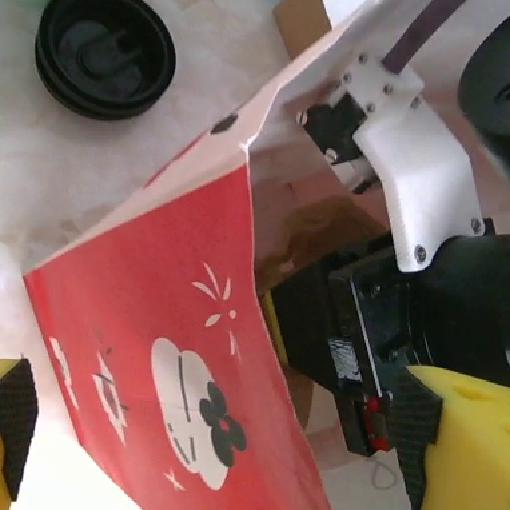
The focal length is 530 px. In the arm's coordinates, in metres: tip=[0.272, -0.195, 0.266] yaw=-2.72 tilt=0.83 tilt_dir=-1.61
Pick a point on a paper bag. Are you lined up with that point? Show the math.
Paper bag: at (172, 379)
Going straight down, the gripper lands at: (27, 352)
Gap right in the picture ≈ 0.015 m
Gap up in the picture ≈ -0.003 m
Picture right, in the arm's axes = (cos(yaw), sin(yaw)) = (cos(-2.72), sin(-2.72)) = (-0.912, -0.409)
Picture up, in the arm's axes = (-sin(yaw), cos(yaw)) = (0.409, -0.912)
Move = gap right × picture right + gap up × picture up = 0.015 × (-0.912, -0.409) + (-0.003) × (0.409, -0.912) = (-0.015, -0.003) m
Target = tip + move = (0.272, -0.195) + (-0.015, -0.003) = (0.257, -0.198) m
Distance to move = √((-0.015)² + (-0.003)²) = 0.015 m
Lined up (within 0.02 m)? 0.015 < 0.02, so yes
